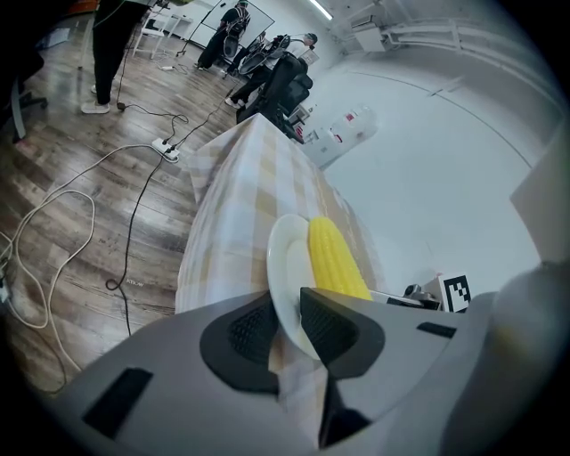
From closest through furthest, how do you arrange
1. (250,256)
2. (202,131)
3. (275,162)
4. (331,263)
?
(250,256) < (331,263) < (275,162) < (202,131)

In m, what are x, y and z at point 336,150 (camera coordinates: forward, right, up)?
(1.205, 0.500, 0.704)

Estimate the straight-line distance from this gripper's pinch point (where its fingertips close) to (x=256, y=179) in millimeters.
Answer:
121

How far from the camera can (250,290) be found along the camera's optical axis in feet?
0.304

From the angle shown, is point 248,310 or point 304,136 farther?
point 304,136

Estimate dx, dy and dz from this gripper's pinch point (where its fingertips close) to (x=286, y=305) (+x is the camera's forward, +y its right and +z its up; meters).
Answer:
(-0.012, -0.008, -0.015)

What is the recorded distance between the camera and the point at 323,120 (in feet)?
5.597

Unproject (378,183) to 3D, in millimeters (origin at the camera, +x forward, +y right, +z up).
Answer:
(889, 712, 294)

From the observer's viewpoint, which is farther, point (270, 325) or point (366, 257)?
point (366, 257)

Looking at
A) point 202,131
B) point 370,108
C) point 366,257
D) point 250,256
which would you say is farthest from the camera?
point 202,131

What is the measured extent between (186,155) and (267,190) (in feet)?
3.815

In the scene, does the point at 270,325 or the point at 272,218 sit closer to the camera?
the point at 270,325

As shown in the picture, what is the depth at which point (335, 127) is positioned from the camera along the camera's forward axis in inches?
43.38

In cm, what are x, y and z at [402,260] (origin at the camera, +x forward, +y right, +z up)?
(63.2, 68.8, -23.3)

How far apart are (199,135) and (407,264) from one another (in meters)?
1.944

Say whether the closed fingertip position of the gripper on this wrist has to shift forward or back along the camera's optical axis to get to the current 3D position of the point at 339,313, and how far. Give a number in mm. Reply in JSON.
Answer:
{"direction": "back", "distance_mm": 48}

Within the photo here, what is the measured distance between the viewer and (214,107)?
1381mm

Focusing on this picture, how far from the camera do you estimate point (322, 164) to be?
4.356 ft

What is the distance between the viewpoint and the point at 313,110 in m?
2.047

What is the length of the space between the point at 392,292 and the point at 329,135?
132.4 centimetres

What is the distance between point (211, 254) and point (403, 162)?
1.262 meters

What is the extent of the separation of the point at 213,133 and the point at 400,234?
189.9 centimetres

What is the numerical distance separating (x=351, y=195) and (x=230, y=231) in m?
1.121

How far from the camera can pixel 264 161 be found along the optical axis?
0.606ft

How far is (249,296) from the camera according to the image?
0.090m

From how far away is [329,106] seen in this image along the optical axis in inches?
68.38

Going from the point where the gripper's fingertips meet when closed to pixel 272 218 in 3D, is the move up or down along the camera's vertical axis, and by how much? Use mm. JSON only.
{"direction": "up", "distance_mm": 56}
